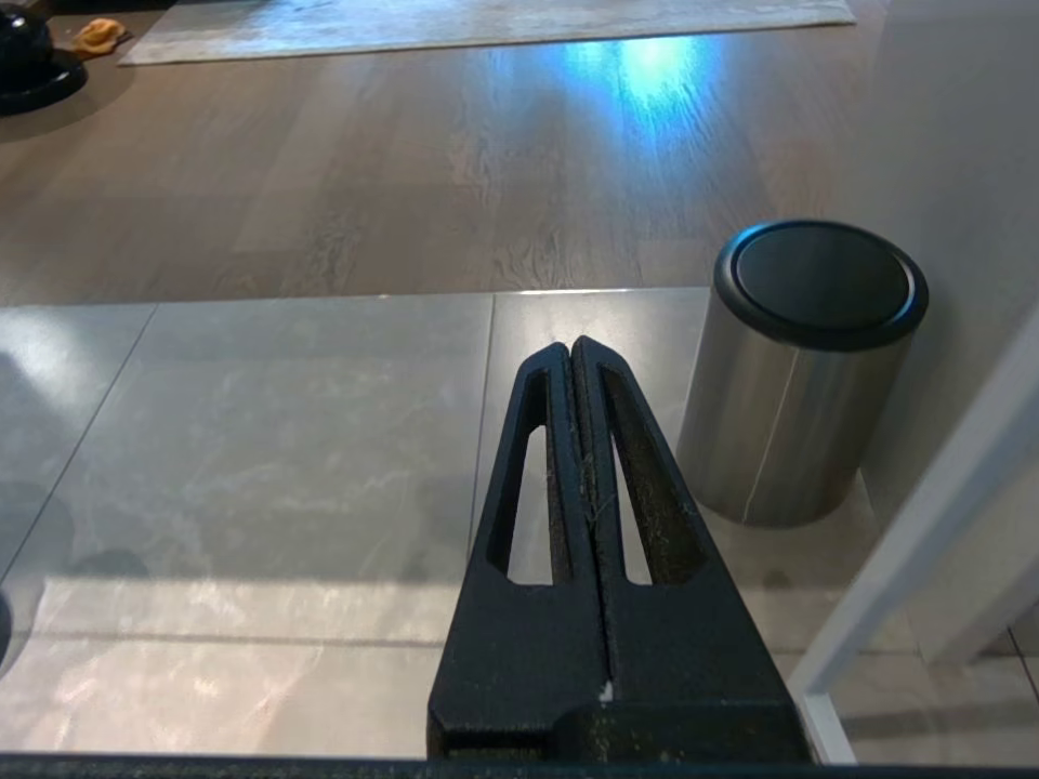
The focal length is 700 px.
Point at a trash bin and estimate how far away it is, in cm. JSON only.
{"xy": [818, 301], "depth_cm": 67.0}
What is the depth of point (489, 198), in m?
1.334
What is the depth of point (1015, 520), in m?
0.588
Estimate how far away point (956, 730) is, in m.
0.694
